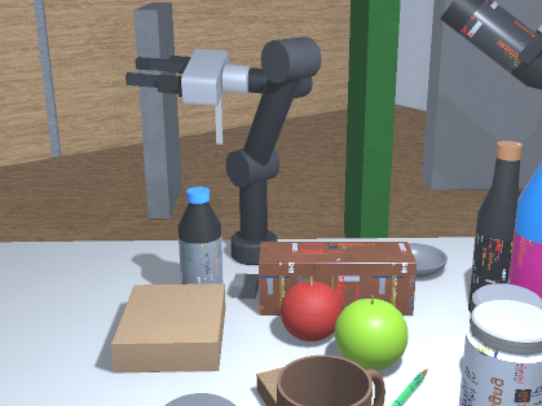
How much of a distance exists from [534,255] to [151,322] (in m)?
0.447

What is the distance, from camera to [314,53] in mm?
902

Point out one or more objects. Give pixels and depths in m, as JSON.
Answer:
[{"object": "bottle", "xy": [507, 42], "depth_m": 1.101}, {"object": "pencil", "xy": [399, 402], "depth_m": 0.711}]

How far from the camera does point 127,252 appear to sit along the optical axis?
1.094 m

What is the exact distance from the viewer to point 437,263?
1.021 m

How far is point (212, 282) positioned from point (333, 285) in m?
0.163

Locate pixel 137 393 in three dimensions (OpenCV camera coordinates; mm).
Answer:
(-145, 208, 745)

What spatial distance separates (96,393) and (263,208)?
39.1 cm

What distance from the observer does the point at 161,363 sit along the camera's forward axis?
77.8 cm

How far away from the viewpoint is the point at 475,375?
0.606 meters

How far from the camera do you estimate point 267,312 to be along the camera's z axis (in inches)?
35.36

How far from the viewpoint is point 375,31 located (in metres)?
2.029

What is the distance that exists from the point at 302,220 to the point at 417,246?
1.837 m

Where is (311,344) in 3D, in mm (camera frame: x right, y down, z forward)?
(49, 174, 833)

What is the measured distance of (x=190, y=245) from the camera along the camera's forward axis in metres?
0.892
